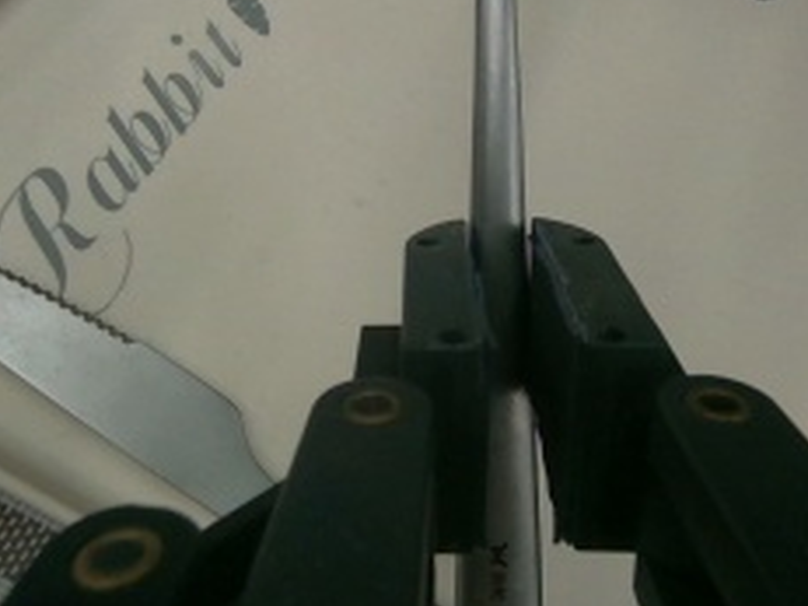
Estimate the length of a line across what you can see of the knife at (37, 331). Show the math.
True size ~ 1.6 cm
Edges: (12, 369), (57, 303)
Size in pixels = sqrt((57 - 12)**2 + (369 - 303)**2) = 80 px
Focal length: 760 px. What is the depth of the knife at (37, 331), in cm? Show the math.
Distance = focal length * true size / size in pixels = 760 * 1.6 / 80 = 15.2 cm
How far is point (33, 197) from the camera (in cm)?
17.3
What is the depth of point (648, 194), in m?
0.23
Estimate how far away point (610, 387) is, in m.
0.07
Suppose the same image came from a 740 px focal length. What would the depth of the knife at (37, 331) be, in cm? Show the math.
Distance = focal length * true size / size in pixels = 740 * 1.6 / 80 = 14.8 cm
